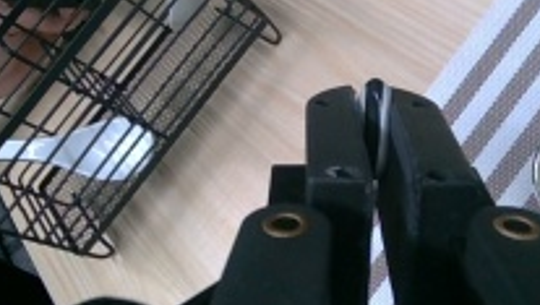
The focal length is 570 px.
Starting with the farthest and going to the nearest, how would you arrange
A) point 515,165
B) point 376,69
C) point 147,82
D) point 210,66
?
1. point 147,82
2. point 210,66
3. point 376,69
4. point 515,165

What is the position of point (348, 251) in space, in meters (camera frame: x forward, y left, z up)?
(0.080, -0.011, -0.014)

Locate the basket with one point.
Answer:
(84, 66)

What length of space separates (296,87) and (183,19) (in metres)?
0.09

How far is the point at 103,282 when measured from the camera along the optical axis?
0.42 metres

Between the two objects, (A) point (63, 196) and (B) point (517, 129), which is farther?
(A) point (63, 196)

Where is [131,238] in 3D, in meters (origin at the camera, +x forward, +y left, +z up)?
(0.416, 0.096, -0.059)

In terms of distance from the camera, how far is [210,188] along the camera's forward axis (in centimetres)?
39.2

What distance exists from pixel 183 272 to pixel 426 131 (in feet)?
1.02

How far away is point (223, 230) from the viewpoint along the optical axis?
1.229ft

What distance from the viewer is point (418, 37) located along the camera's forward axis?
0.34m

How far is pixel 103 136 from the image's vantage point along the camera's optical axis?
382 millimetres

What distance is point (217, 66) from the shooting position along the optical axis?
16.81 inches

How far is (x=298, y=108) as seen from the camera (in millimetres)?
373

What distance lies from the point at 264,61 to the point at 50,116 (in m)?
0.21

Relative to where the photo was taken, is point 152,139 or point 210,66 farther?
point 210,66

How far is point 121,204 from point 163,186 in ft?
0.12

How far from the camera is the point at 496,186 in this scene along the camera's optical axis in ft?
0.94
